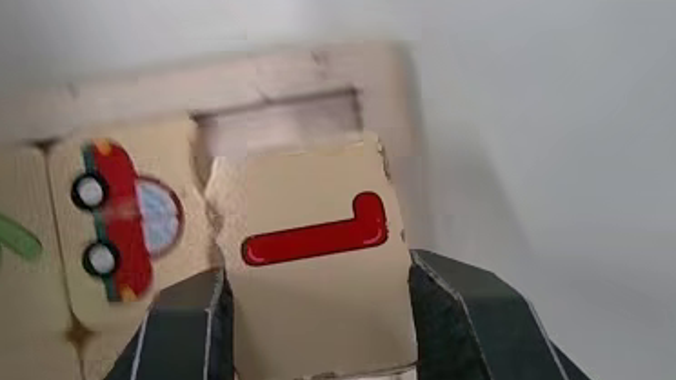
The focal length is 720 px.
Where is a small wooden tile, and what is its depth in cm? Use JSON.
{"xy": [128, 199], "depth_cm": 12.9}
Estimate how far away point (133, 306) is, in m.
0.130
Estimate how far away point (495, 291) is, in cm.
8.3
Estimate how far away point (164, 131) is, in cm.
13.0
